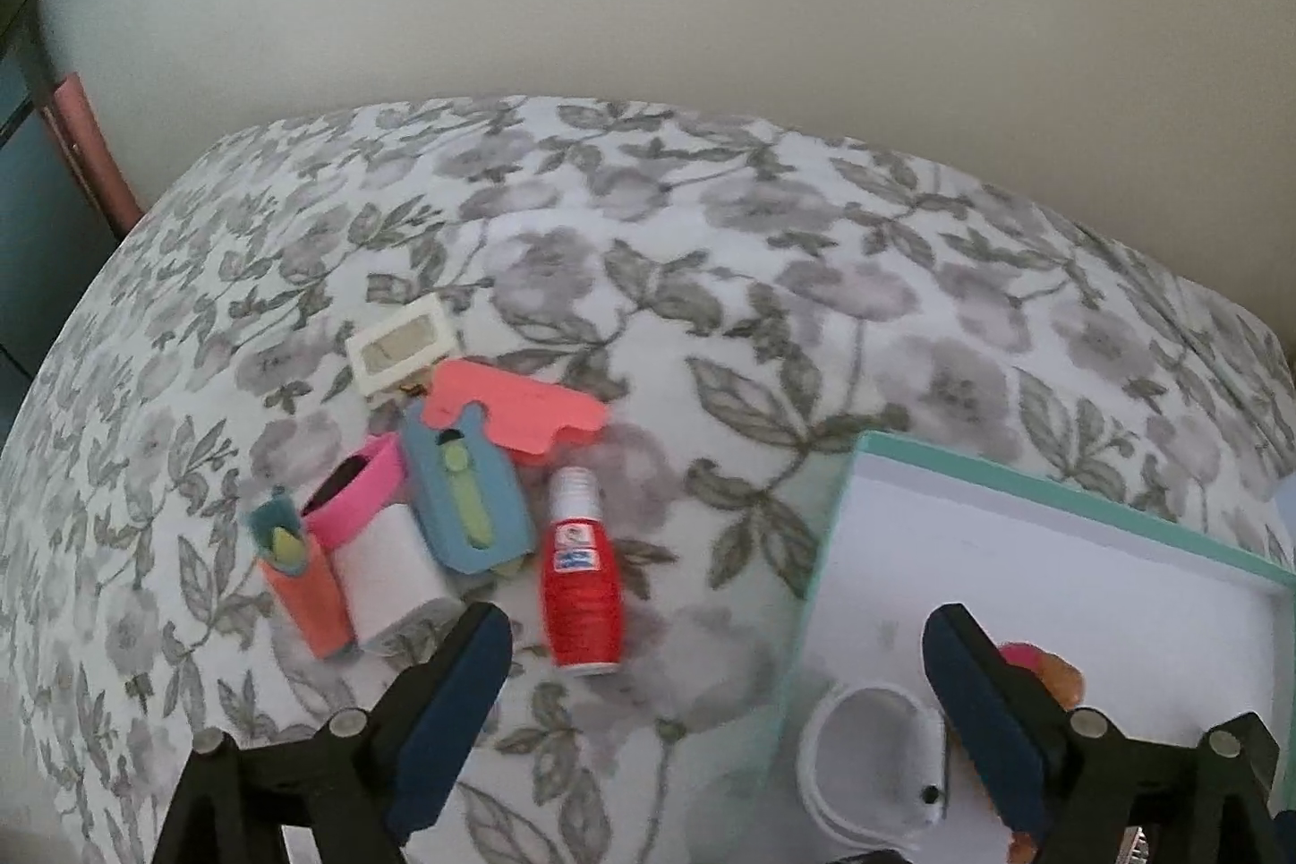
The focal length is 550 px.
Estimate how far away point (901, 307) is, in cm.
25.7
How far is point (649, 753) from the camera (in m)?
0.169
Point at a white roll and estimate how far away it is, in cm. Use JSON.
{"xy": [390, 570], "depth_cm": 16.9}
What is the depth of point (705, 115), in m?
0.340
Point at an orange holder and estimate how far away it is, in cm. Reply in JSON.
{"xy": [301, 588], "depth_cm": 13.6}
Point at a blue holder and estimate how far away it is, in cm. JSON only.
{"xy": [462, 503], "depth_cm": 18.6}
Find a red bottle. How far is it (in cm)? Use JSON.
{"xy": [580, 593], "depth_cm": 17.6}
